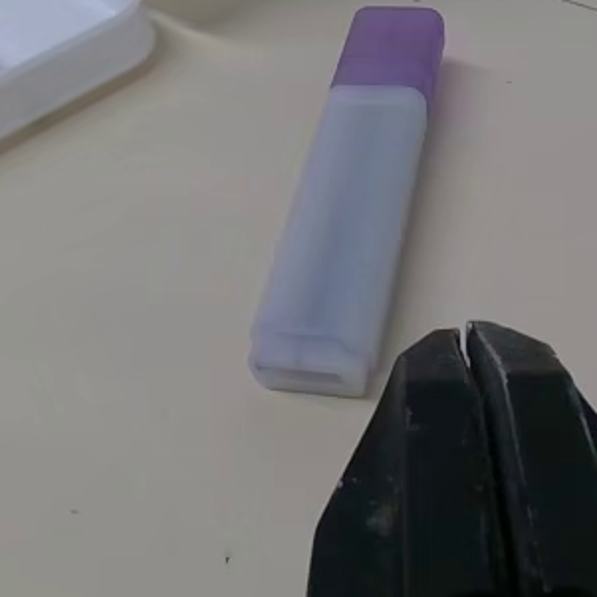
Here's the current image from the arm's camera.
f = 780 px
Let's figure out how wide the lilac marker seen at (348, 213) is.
2.6 centimeters
